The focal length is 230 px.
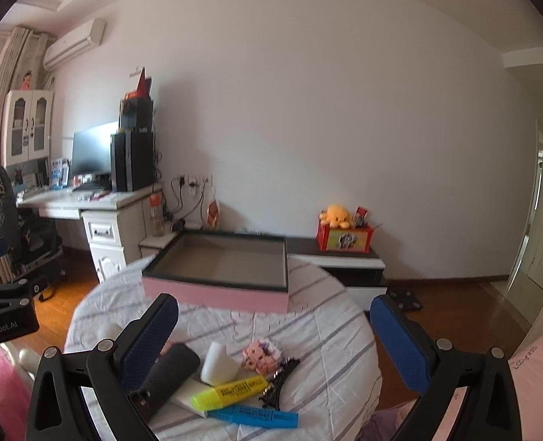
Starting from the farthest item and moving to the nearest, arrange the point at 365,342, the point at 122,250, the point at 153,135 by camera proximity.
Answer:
the point at 153,135
the point at 122,250
the point at 365,342

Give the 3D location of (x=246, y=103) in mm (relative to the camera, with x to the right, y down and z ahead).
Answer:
(-160, -751, 1341)

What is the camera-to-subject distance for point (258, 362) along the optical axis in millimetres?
267

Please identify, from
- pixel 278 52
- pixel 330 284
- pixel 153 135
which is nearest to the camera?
pixel 330 284

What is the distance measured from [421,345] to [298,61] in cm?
161.9

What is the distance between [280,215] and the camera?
1.550m

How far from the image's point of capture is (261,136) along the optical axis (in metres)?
1.403

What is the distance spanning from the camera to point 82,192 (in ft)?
3.919

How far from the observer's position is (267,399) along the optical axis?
0.215 metres

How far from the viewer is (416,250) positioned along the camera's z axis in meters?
1.600

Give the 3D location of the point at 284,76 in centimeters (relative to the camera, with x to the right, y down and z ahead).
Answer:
(8.3, -93.7, 128.1)

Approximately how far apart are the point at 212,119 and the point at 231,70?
1.205 feet

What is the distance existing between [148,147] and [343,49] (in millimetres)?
1467

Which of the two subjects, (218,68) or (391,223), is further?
(391,223)

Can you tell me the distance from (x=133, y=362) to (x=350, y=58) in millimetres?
1743

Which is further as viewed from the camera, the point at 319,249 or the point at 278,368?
the point at 319,249

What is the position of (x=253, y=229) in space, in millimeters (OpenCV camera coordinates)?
(-121, 60, 1584)

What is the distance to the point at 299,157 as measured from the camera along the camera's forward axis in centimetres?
143.5

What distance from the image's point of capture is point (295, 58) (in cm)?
124.0

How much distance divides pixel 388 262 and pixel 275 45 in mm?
1800

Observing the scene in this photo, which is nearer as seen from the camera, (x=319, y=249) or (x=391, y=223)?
(x=319, y=249)

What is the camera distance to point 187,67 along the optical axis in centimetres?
125.9

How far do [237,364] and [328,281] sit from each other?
30.1 cm
